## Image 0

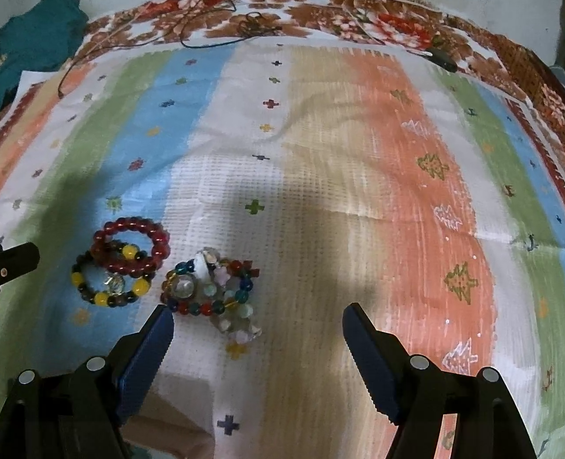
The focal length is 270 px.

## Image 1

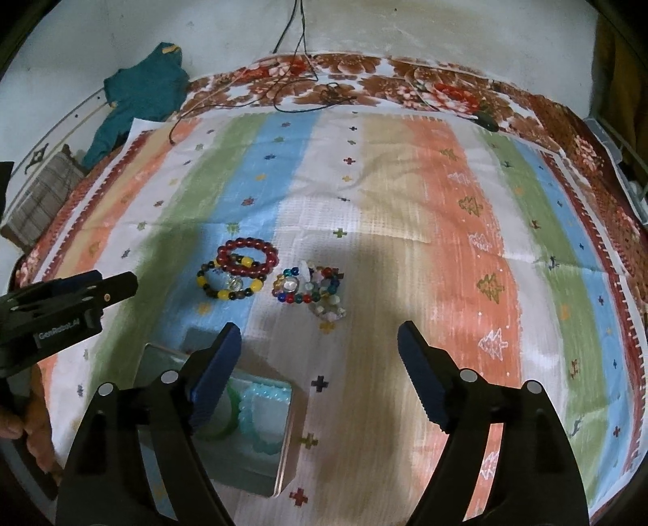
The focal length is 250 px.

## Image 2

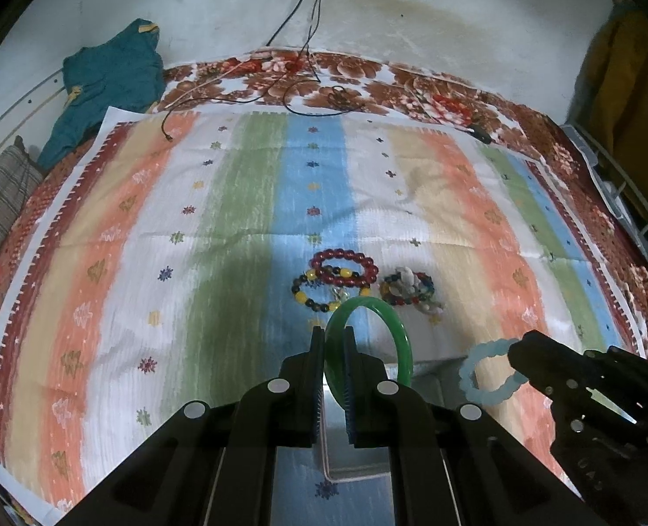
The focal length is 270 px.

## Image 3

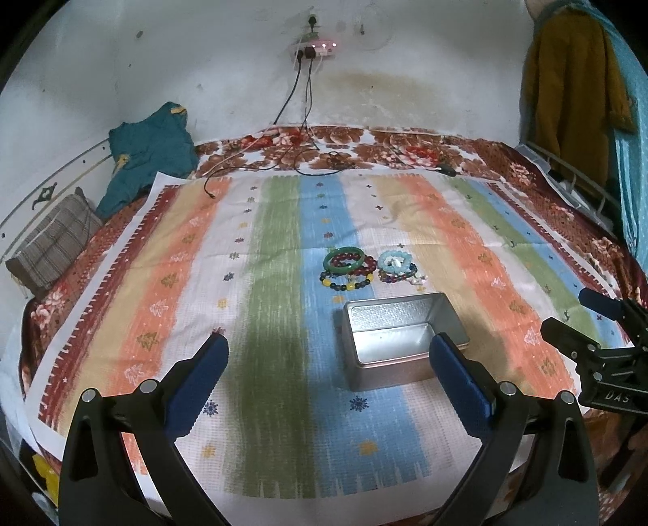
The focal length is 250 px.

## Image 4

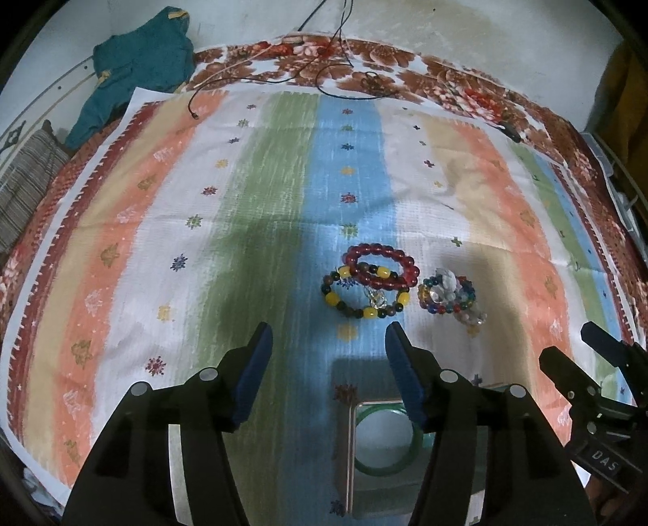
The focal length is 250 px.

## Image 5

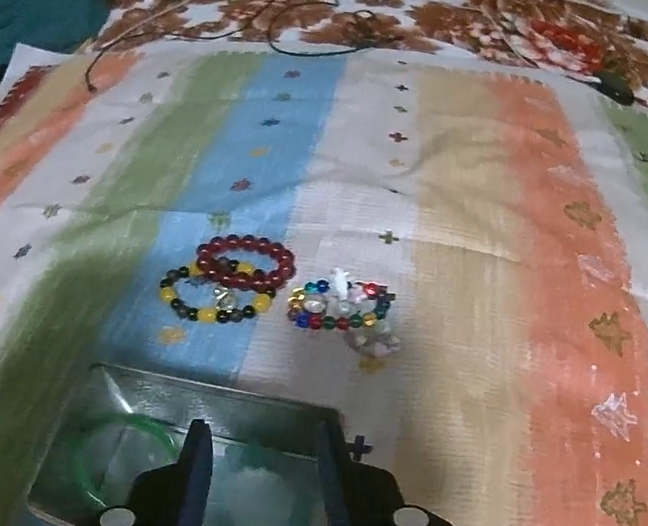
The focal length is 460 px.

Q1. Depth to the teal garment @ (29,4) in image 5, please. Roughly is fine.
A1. Roughly 70 cm.

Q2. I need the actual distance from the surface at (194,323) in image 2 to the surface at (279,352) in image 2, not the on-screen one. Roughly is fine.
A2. Roughly 10 cm.

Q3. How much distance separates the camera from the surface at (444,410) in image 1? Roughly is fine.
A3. Roughly 6 cm.

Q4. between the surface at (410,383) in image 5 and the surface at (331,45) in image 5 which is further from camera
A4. The surface at (331,45) in image 5.

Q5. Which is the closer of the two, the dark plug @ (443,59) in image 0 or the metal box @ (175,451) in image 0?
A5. The metal box.

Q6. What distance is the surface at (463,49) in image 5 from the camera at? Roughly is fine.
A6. Roughly 66 cm.

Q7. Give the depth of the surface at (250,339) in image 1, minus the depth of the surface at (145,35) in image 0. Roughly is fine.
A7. -23 cm.

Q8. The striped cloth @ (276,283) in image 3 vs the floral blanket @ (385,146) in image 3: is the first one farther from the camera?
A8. No.

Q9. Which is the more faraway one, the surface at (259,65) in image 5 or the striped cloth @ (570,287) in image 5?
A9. The surface at (259,65) in image 5.

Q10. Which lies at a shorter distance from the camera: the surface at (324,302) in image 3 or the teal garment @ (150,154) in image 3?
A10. The surface at (324,302) in image 3.

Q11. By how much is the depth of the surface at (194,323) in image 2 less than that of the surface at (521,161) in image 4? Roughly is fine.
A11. 18 cm.

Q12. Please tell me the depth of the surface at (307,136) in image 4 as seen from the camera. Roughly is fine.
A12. Roughly 37 cm.

